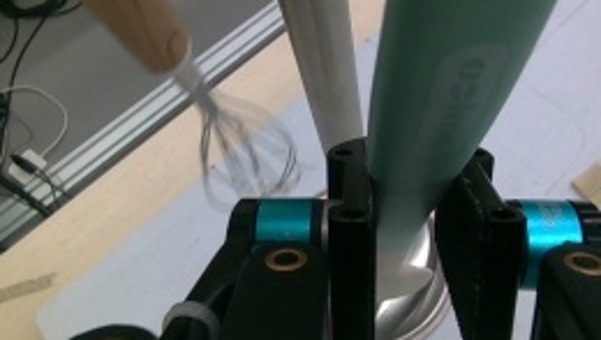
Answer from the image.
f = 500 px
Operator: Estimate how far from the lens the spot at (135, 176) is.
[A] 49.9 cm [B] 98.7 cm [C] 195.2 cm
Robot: A
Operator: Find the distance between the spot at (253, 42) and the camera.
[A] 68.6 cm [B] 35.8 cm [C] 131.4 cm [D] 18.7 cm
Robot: C
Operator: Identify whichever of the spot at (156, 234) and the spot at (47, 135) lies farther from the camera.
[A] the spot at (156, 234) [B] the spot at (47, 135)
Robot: B
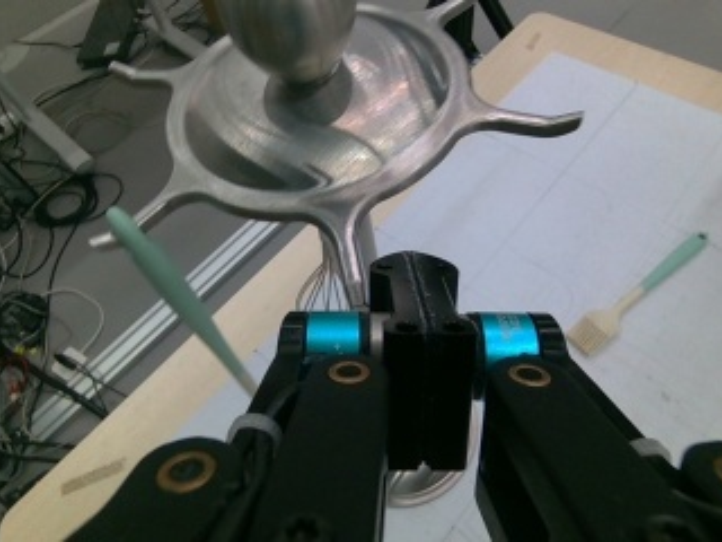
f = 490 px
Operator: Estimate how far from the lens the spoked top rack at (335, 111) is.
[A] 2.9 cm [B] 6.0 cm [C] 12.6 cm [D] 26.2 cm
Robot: C
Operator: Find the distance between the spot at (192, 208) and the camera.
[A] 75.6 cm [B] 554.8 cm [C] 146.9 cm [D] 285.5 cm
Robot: C
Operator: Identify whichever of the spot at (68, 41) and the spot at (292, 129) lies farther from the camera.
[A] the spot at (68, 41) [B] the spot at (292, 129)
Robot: A
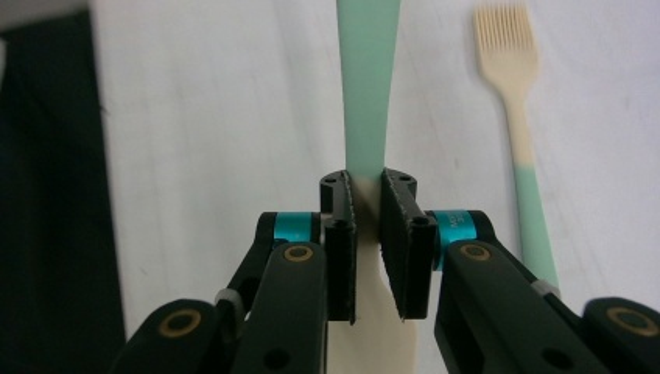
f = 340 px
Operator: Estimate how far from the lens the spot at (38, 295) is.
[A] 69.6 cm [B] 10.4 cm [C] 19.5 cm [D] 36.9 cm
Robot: C
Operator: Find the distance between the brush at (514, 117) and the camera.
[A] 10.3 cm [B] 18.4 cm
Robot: B
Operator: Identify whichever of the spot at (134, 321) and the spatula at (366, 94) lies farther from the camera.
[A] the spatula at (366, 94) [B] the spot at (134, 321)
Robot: B
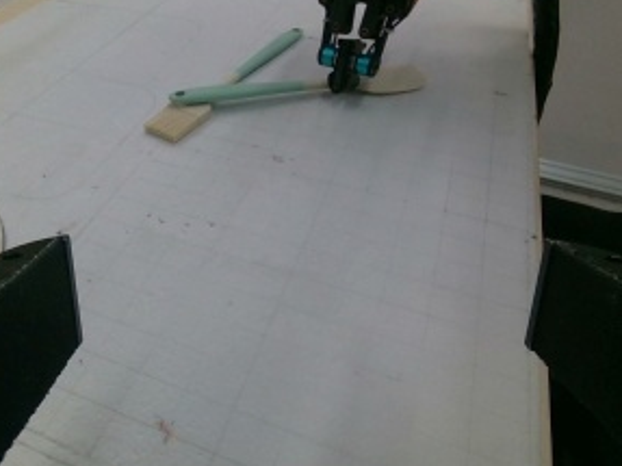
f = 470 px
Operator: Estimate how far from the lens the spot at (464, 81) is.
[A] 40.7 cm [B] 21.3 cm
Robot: A
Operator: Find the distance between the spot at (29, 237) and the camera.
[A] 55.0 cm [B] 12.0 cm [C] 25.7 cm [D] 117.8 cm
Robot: C
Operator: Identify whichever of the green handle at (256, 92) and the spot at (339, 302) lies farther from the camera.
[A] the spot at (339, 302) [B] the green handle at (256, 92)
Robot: B
